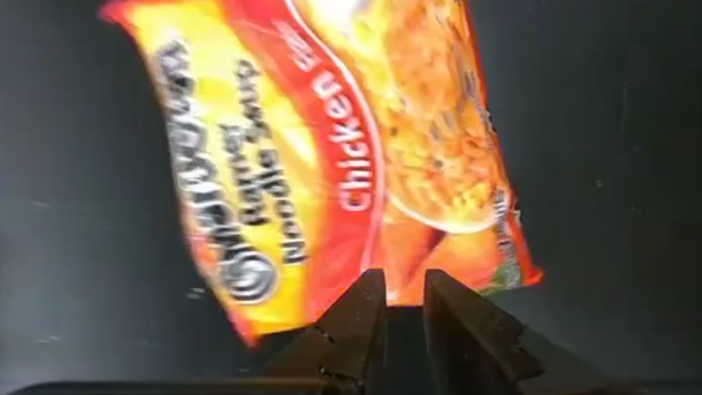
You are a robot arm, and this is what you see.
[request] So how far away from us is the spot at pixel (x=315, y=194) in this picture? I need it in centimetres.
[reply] I'd say 13.3 centimetres.
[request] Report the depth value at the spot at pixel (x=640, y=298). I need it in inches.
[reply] 6.5 inches or so.
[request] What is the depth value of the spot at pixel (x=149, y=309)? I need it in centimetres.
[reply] Maybe 18.2 centimetres.
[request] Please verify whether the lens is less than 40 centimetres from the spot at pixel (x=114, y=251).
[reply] yes
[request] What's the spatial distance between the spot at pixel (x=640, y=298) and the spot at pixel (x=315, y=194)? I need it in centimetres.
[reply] Around 13.1 centimetres, point to point.
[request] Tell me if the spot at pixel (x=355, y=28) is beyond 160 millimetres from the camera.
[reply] no
